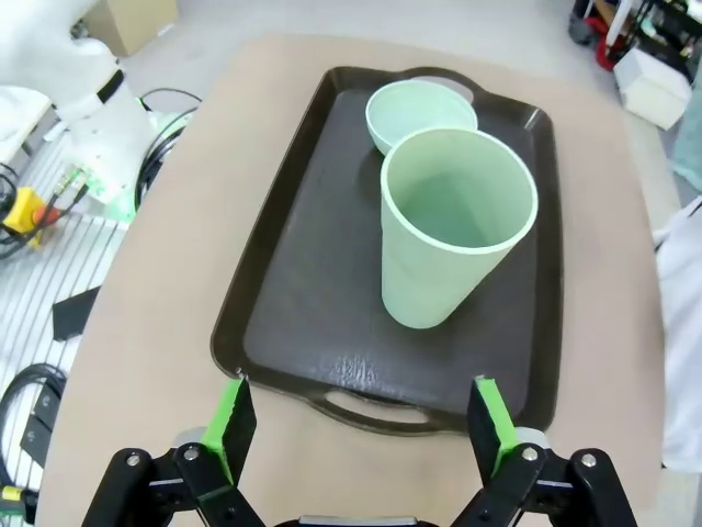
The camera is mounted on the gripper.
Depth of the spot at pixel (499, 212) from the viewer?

243 millimeters.

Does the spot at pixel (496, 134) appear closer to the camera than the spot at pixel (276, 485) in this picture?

No.

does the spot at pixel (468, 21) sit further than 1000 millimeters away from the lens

Yes.

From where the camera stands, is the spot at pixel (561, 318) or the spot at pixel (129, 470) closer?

The spot at pixel (129, 470).

